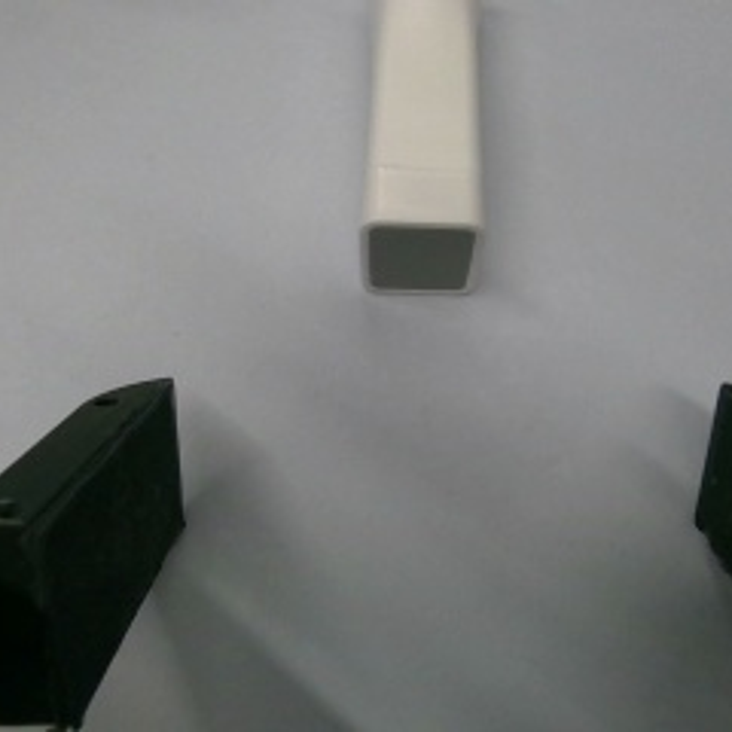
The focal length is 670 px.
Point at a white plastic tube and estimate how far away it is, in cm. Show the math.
Location: (422, 227)
Edge pixels: (370, 146), (477, 146)
Apparent size = 477 - 370 = 107 px
Physical size ~ 1.8 cm
Depth = focal length * physical size / apparent size = 670 * 1.8 / 107 = 11.3 cm
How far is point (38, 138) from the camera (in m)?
0.141
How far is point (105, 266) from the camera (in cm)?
12.5
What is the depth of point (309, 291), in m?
0.122
